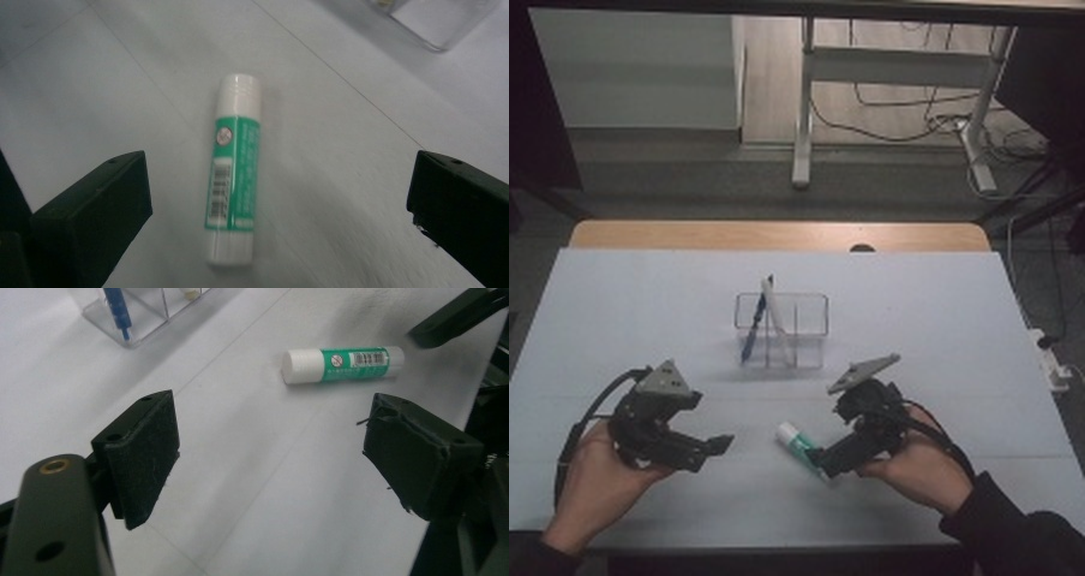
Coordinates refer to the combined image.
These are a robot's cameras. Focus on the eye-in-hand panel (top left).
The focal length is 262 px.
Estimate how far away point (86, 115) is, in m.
0.174
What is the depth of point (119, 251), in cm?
7.0
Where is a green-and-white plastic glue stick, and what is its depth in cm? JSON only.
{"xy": [233, 174], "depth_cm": 12.8}
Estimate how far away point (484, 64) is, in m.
0.156
